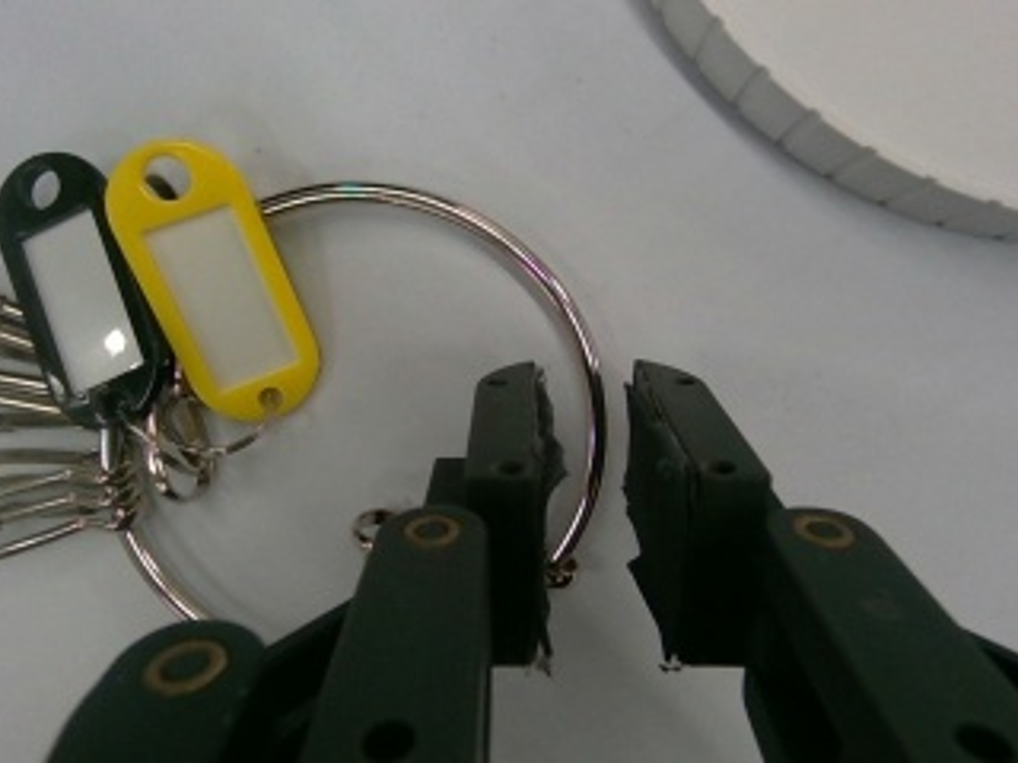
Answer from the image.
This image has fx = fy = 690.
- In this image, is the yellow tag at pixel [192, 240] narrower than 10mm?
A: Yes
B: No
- B
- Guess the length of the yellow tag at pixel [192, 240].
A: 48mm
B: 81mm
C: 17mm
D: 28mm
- A
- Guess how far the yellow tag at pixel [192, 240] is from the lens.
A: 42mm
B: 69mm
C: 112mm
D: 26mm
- C
